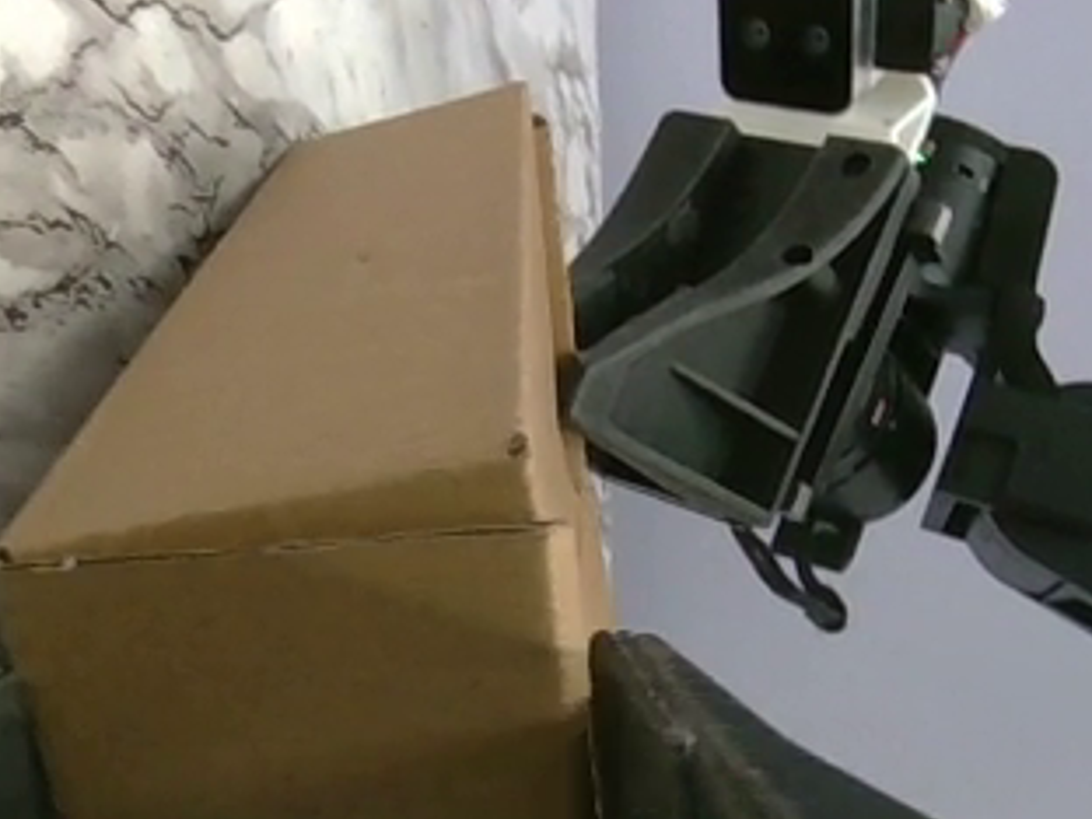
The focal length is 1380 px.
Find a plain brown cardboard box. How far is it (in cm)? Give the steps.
Pixel: (302, 596)
Edges: (43, 741), (584, 669)
Size in the image = sqrt((584 - 43)^2 + (741 - 669)^2) = 546 px
True size ≈ 5.2 cm
Distance from the camera = focal length * true size / size in the image = 1380 * 5.2 / 546 = 13.1 cm
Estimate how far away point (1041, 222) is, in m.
0.41
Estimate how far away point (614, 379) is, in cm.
29.5
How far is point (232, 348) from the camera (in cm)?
16.4
